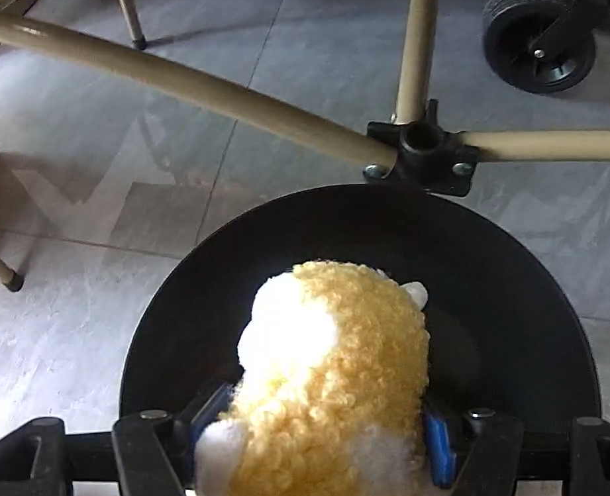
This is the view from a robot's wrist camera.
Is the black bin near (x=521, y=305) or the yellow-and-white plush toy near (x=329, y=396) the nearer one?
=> It looks like the yellow-and-white plush toy is nearer.
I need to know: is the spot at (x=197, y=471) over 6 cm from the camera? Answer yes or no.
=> yes
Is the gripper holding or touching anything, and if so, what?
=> A fuzzy stuffed toy
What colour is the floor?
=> The floor is grey.
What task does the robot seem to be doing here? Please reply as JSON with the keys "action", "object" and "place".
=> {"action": "moving or placing", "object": "plush toy", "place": "round black container"}
